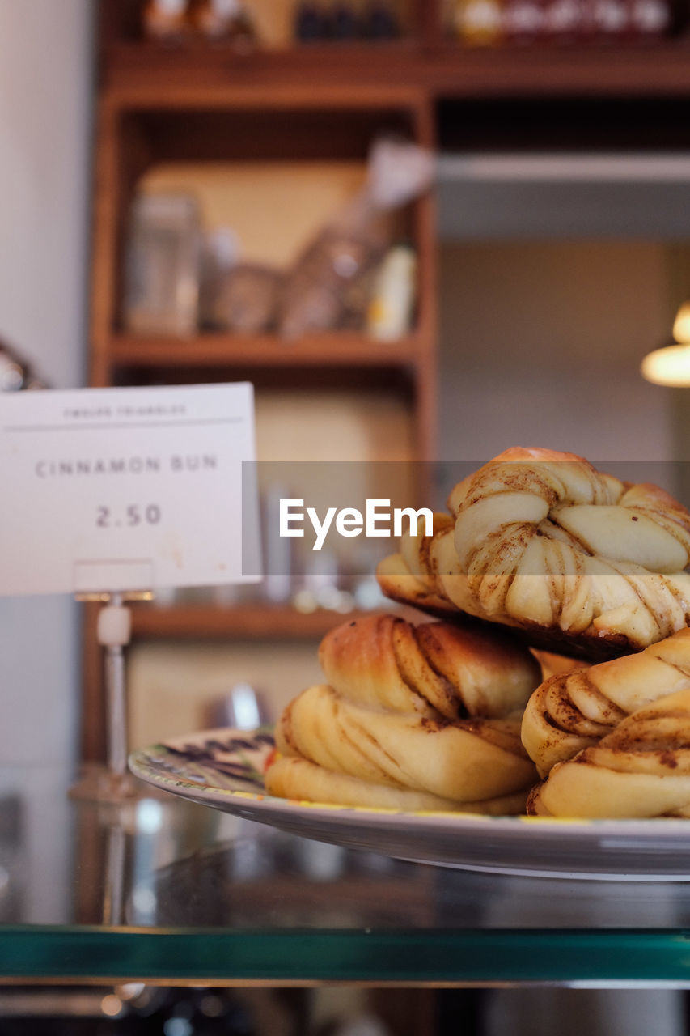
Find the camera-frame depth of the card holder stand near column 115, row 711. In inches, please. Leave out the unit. 24.1
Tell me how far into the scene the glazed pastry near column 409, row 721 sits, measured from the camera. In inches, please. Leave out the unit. 19.6
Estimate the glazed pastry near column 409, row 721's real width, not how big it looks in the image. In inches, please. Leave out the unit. 3.5
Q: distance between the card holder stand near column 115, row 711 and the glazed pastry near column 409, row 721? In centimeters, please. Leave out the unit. 17.1
